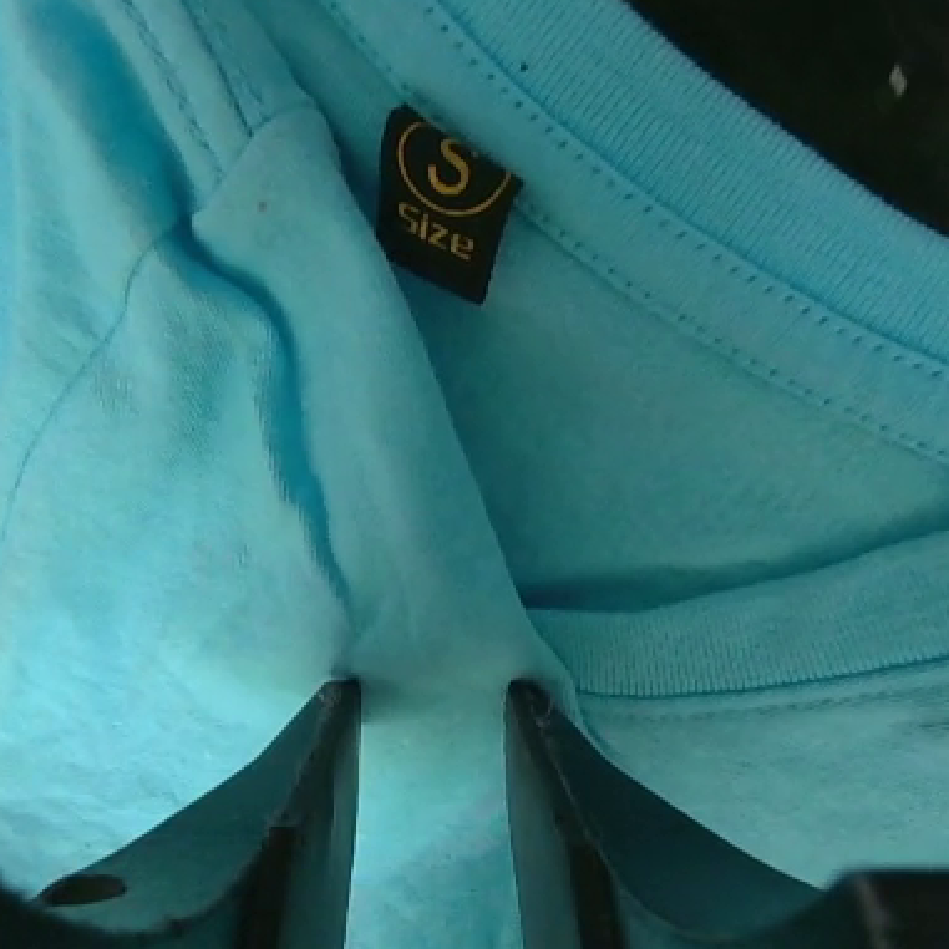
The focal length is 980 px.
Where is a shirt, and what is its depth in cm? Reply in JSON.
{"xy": [11, 347], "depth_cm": 14.9}
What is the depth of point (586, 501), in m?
0.133
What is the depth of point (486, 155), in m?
0.115
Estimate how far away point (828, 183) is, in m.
0.104
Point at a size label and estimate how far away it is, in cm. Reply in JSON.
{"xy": [449, 205], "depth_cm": 11.6}
